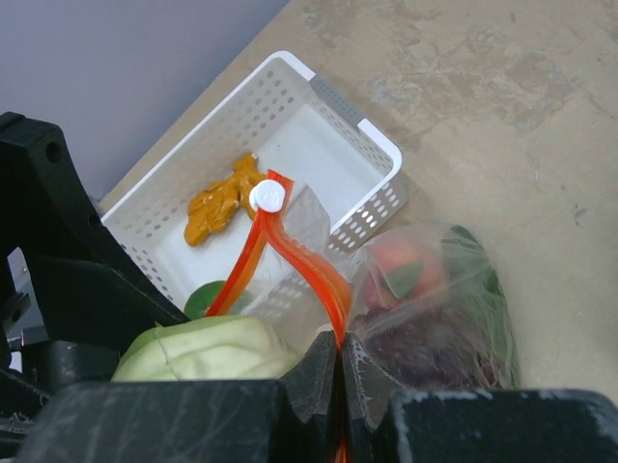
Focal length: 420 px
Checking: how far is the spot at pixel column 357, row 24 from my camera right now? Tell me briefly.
53.6 centimetres, roughly.
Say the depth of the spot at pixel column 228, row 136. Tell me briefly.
49.8 centimetres or so.
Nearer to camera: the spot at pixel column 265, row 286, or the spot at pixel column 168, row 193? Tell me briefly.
Pretty sure it's the spot at pixel column 265, row 286.
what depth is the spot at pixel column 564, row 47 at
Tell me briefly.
The spot at pixel column 564, row 47 sits about 41.6 centimetres away.
